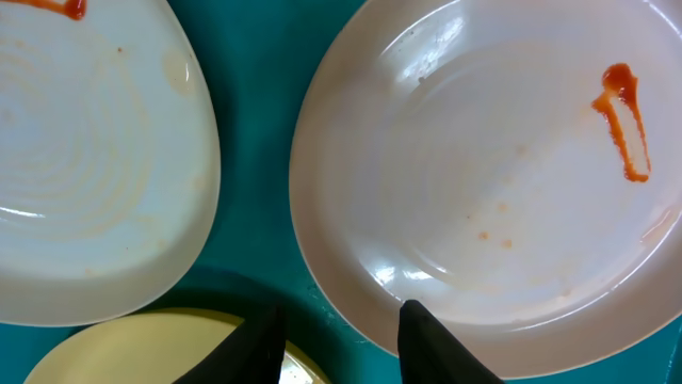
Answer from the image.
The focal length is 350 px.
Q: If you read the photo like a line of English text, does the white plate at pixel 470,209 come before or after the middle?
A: after
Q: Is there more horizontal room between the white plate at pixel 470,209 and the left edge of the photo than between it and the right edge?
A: yes
